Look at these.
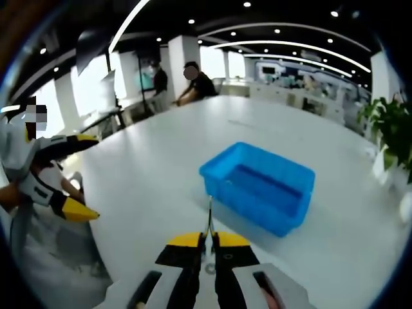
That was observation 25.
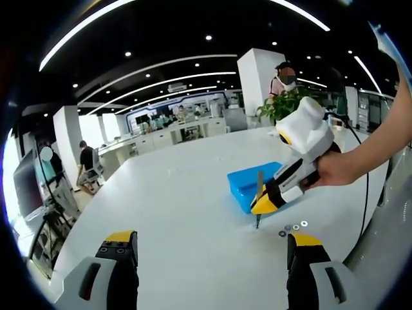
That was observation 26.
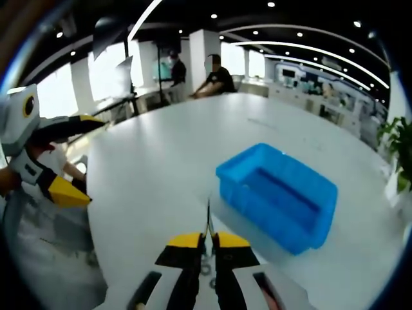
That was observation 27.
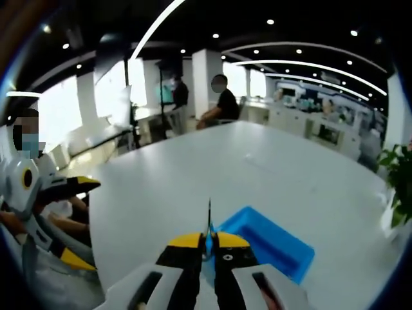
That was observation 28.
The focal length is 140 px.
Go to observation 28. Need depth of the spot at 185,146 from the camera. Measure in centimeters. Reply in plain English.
It's roughly 66.1cm from the lens.
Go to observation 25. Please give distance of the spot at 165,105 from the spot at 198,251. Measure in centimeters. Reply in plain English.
About 256.3cm, straight-line.
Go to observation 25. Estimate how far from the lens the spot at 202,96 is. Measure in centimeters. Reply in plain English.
About 181.5cm.
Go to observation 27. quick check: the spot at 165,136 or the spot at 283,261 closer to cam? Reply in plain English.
The spot at 283,261.
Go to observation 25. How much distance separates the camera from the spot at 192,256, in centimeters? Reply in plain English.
Estimated at 6.5cm.
